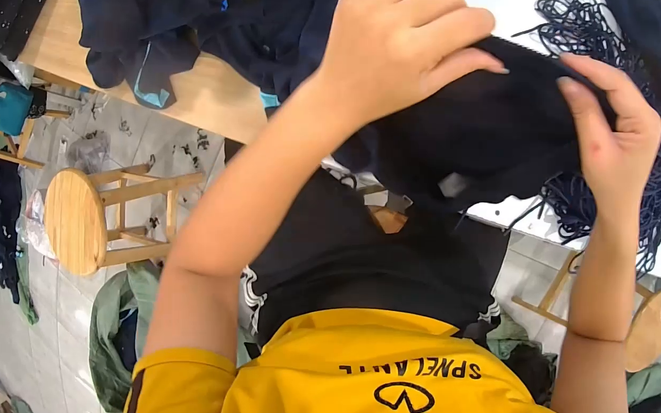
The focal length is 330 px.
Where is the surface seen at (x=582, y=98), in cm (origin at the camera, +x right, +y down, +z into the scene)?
(16.2, -6.6, 15.7)

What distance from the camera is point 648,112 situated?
0.418 feet

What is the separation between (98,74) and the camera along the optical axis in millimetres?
445

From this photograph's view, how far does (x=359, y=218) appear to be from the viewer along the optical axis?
0.571 meters

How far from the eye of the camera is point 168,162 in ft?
4.178

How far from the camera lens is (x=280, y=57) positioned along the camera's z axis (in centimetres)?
40.0

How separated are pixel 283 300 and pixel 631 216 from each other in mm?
421

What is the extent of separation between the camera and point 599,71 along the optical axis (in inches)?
5.35

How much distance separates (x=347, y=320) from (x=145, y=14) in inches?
19.85

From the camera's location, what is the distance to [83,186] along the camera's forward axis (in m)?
0.682

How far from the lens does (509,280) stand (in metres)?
1.222

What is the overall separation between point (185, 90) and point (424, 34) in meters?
0.445

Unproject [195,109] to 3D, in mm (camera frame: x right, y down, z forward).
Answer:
(-221, -148, 482)

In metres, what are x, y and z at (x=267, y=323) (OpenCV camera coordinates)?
(-0.089, 0.161, 0.426)

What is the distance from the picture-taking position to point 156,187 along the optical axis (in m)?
1.000
